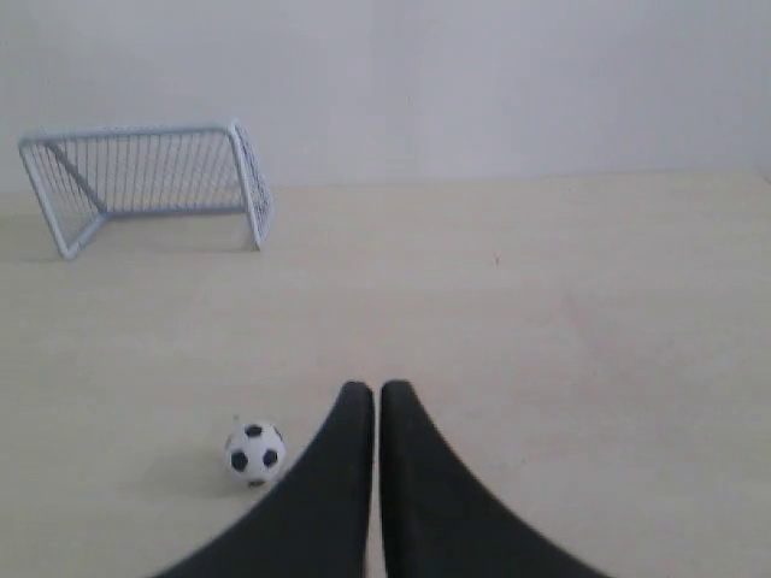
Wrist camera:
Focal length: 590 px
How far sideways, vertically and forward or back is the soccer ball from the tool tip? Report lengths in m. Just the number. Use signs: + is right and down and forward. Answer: -0.071, +0.150, +0.186
